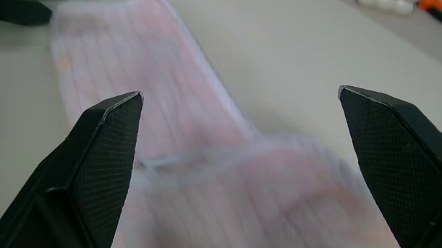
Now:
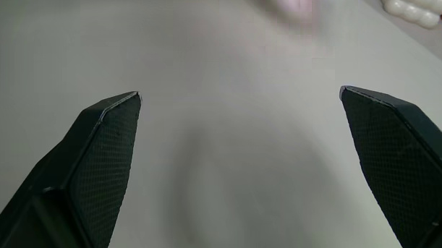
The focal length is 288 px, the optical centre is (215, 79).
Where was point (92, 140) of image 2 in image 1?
on the gripper
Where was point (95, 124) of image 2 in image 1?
on the gripper
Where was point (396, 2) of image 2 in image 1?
out of view
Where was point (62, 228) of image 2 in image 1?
on the gripper
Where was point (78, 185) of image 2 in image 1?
on the gripper
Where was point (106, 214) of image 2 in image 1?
on the gripper
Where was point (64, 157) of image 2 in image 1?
on the gripper
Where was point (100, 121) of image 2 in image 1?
on the gripper
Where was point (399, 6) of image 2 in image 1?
out of view
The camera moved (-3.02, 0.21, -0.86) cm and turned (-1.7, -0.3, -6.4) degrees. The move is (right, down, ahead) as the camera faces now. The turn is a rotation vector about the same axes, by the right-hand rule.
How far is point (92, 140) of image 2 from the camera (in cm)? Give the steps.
Same point in image 1: it moves with the camera, so can't triangulate
Depth by eye ≈ 6.5 cm
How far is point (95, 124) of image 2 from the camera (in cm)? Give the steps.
Same point in image 1: it moves with the camera, so can't triangulate
Depth by eye ≈ 6.9 cm
